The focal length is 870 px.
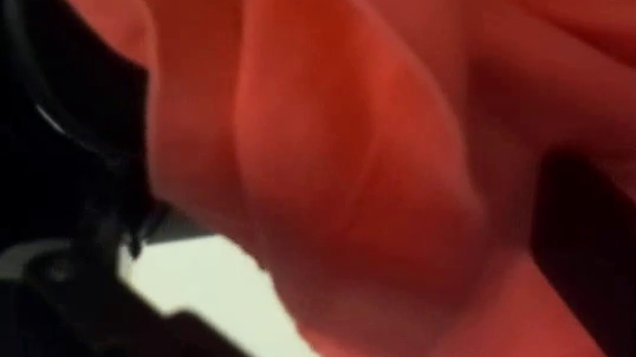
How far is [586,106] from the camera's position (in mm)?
158

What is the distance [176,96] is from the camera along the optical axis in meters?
0.124

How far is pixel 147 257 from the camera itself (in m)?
0.276

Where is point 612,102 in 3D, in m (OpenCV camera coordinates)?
(0.049, -0.013, 0.157)

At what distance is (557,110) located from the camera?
158 millimetres

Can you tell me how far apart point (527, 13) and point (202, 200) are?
66 millimetres

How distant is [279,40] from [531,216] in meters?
0.066

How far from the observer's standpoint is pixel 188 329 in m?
0.100

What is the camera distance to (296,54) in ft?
0.405

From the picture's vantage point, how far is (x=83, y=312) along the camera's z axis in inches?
4.20

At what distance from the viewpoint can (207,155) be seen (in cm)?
12.7

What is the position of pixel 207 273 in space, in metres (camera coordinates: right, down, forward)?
(-0.034, 0.029, 0.270)

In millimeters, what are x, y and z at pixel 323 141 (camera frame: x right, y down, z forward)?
(1, -5, 128)

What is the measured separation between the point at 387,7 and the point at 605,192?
5.9cm

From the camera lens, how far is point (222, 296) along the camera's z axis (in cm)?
27.1
